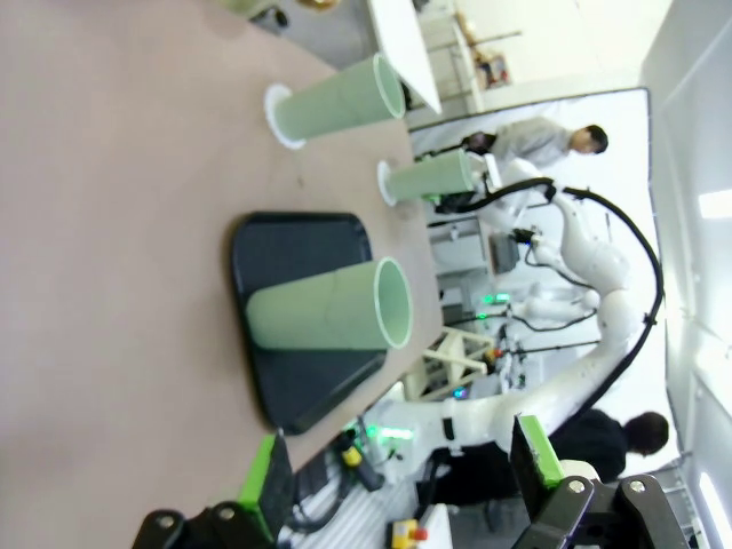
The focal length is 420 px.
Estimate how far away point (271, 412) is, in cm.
43.1
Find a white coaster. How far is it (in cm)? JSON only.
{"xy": [278, 92], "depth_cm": 54.1}
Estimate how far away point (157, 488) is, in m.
0.29
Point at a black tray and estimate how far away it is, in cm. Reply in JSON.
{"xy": [278, 248], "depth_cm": 50.3}
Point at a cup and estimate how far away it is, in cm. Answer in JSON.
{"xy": [349, 308], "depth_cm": 36.7}
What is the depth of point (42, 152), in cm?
23.7
